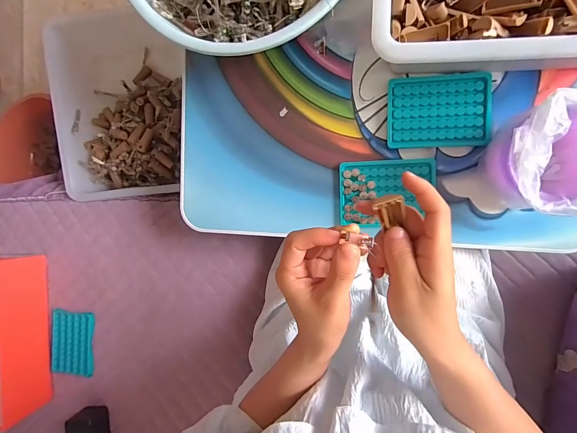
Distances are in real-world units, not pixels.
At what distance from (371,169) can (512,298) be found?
1.023ft

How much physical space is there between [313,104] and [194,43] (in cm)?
18.0

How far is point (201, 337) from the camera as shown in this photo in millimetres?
580

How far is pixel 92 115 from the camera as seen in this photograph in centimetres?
69.4

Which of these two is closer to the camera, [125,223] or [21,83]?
[125,223]

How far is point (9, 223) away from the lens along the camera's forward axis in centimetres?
64.8

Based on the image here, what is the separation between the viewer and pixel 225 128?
48.6 centimetres

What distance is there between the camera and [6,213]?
651 millimetres

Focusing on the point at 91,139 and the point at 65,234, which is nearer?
the point at 65,234

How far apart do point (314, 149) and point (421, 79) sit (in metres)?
0.173

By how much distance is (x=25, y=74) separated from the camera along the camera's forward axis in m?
1.118

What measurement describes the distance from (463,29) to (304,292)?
31.3cm

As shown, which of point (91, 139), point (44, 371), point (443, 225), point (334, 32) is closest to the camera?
point (443, 225)

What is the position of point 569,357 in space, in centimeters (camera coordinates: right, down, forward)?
(38.8, 19.5, 43.3)

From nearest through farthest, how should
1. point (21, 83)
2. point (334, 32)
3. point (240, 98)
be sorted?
1. point (334, 32)
2. point (240, 98)
3. point (21, 83)

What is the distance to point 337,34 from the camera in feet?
1.427

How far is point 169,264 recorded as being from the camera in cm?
58.3

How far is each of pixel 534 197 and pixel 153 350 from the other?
63.2 cm

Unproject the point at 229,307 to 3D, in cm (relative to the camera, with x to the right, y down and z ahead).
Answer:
(-10.7, 16.6, 56.9)

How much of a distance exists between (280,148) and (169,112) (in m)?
0.323

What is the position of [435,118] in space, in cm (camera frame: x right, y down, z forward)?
(20.1, -13.3, 42.7)

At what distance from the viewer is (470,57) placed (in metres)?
0.316

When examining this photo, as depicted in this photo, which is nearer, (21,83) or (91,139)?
(91,139)
